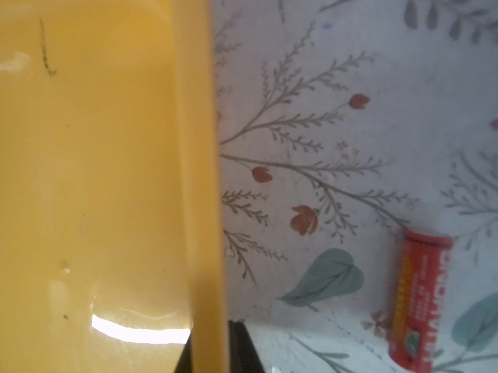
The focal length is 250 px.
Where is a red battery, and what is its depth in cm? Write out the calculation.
Position in the image: (426, 248)
Edges: (407, 369), (429, 232)
Span in pixels = √((429 - 407)² + (369 - 232)²) = 139 px
Actual span ≈ 4.8 cm
Depth = focal length · actual span / span in pixels = 250 · 4.8 / 139 = 8.6 cm
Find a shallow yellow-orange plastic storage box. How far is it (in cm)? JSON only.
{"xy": [38, 179], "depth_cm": 11.8}
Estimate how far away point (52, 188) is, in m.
0.118
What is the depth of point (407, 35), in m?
0.093
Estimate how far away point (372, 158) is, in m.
0.099
